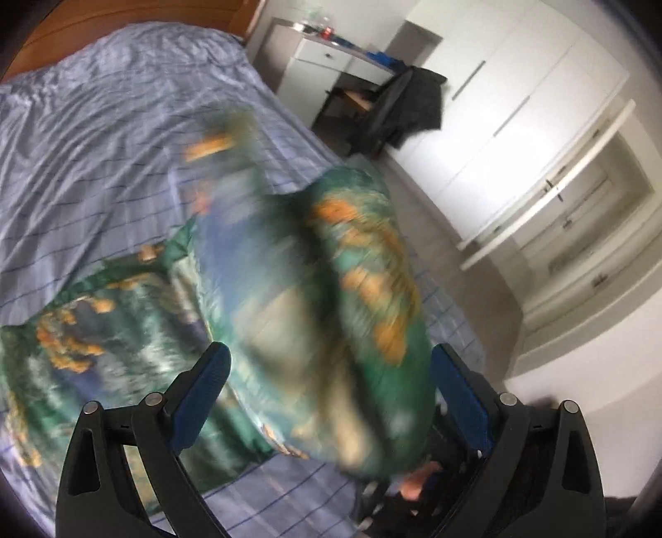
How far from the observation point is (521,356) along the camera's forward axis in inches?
60.89

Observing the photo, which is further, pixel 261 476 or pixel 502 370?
pixel 502 370

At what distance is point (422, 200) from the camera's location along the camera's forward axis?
2151 mm

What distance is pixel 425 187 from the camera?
2.081 m

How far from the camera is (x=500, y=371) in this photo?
1517mm

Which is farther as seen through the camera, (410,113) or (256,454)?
(410,113)

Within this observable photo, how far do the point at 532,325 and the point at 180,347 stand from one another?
2708 millimetres

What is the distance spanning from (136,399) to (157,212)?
0.313 meters

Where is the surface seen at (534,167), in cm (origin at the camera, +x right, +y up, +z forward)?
(155.5, 81.8, 134.1)

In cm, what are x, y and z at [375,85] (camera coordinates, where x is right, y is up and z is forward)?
(40.3, 164.4, 175.6)

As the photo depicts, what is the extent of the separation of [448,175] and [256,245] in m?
2.195

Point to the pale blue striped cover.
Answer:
(104, 137)

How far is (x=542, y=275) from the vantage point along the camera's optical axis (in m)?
2.226

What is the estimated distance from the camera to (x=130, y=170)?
362 millimetres

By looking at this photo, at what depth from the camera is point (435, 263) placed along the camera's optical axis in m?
1.725

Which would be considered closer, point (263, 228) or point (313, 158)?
point (263, 228)

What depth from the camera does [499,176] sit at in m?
1.590

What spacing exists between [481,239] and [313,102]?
1834mm
